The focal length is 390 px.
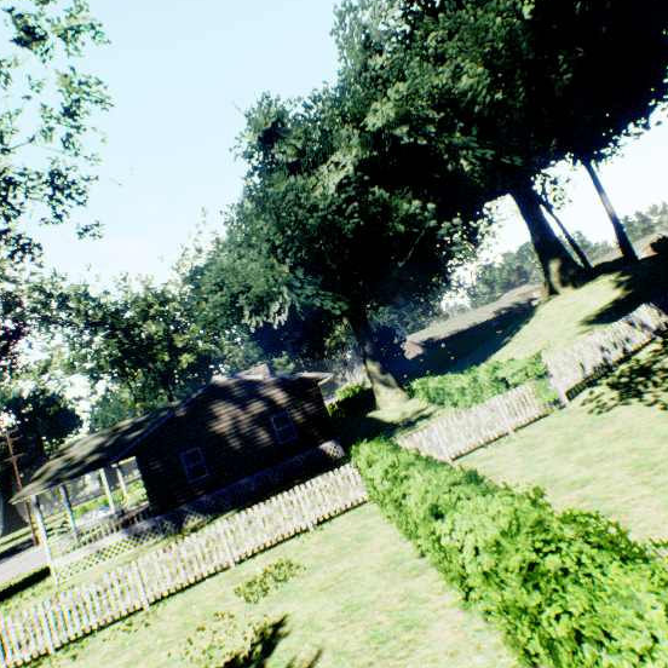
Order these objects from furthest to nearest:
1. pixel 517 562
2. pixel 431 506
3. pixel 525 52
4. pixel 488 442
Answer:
pixel 525 52, pixel 488 442, pixel 431 506, pixel 517 562

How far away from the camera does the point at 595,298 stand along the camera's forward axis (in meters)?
25.5

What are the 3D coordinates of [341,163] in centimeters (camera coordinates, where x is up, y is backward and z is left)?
(996, -2230, -47)

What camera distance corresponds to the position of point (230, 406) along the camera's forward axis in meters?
21.7

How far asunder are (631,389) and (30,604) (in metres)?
25.7

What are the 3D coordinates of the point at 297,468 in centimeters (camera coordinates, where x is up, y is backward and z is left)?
(-813, -2379, 222)

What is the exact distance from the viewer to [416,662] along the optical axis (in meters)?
5.48

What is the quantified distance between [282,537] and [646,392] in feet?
40.6

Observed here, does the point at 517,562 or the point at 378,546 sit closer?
the point at 517,562

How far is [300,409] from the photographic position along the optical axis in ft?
72.5

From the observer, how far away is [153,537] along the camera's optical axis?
21.1 metres

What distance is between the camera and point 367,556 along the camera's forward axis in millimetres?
9152

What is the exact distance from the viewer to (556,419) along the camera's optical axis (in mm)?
13312

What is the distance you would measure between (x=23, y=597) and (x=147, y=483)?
7487 mm

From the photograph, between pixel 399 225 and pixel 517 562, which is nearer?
pixel 517 562

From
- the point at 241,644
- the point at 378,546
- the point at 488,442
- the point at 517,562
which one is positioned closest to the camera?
the point at 517,562

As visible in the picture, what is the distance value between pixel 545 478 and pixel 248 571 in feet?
27.2

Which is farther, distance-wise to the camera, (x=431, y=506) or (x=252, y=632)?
(x=252, y=632)

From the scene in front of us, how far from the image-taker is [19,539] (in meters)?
59.7

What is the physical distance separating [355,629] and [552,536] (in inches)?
169

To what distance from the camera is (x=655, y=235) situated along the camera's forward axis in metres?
64.6

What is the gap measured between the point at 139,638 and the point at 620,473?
11765 mm

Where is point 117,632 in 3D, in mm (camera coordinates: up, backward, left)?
(-7930, -10721, 5749)
